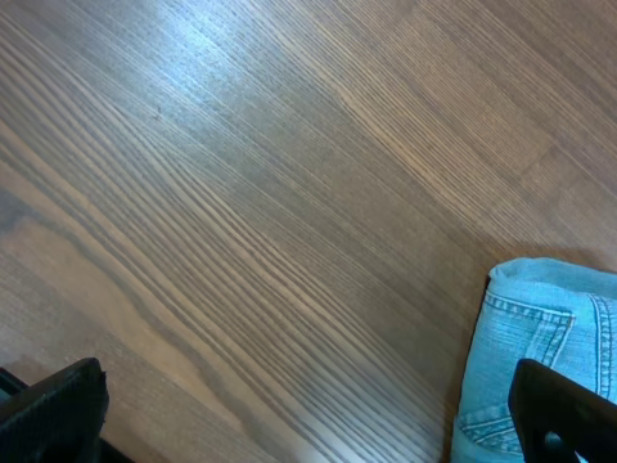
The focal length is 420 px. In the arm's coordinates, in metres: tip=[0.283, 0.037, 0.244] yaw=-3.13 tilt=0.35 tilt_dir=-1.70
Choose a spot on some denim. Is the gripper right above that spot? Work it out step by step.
Denim: at (612, 328)
Spot straight below the gripper: (294, 237)
Offset right in the image ≈ 0.243 m
Offset up in the image ≈ -0.062 m
Image right, in the arm's axes = (cos(yaw), sin(yaw)) = (cos(-3.13), sin(-3.13)) = (-1.000, -0.012)
Image up, in the arm's axes = (-sin(yaw), cos(yaw)) = (0.012, -1.000)
Move = offset right * image right + offset up * image up = 0.243 * (-1.000, -0.012) + (-0.062) * (0.012, -1.000) = (-0.244, 0.059) m
Target = tip + move = (0.283, 0.037) + (-0.244, 0.059) = (0.039, 0.096) m
Length of the move = sqrt((-0.244)^2 + 0.059^2) = 0.251 m
Lined up (within 0.02 m)? 0.251 >= 0.02, so no
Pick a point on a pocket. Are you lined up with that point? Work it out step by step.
Pocket: at (523, 329)
Spot straight below the gripper: (294, 237)
Offset right in the image ≈ 0.179 m
Offset up in the image ≈ -0.066 m
Image right, in the arm's axes = (cos(yaw), sin(yaw)) = (cos(-3.13), sin(-3.13)) = (-1.000, -0.012)
Image up, in the arm's axes = (-sin(yaw), cos(yaw)) = (0.012, -1.000)
Move = offset right * image right + offset up * image up = 0.179 * (-1.000, -0.012) + (-0.066) * (0.012, -1.000) = (-0.180, 0.064) m
Target = tip + move = (0.283, 0.037) + (-0.180, 0.064) = (0.103, 0.101) m
Length of the move = sqrt((-0.180)^2 + 0.064^2) = 0.191 m
Lined up (within 0.02 m)? 0.191 >= 0.02, so no
